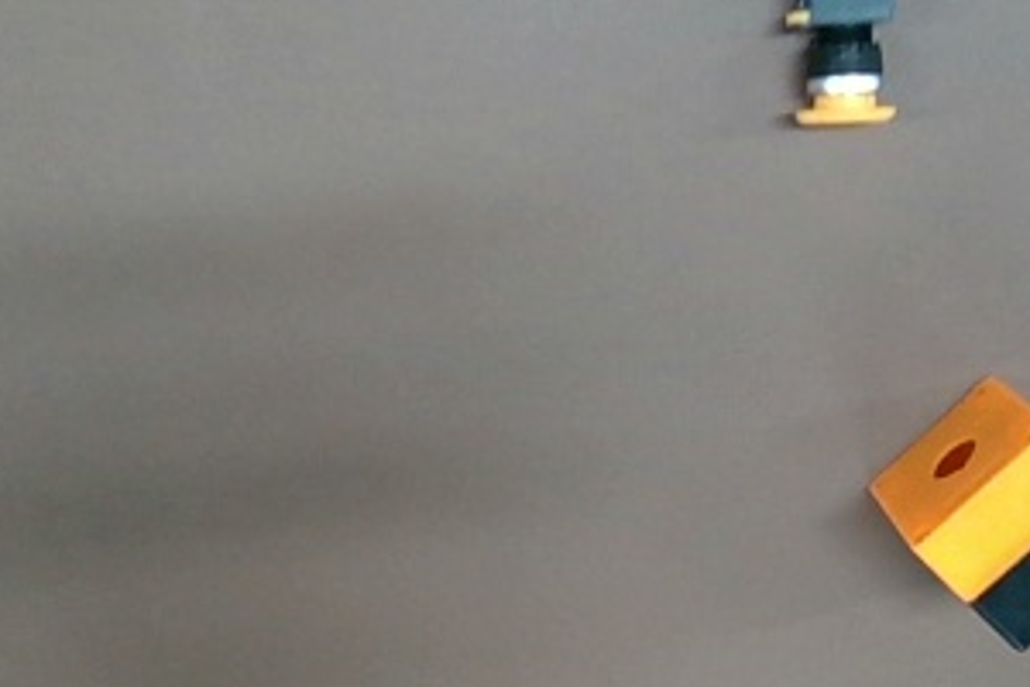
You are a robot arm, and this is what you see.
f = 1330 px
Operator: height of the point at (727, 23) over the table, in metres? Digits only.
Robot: 0.000
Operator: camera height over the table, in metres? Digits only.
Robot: 0.550
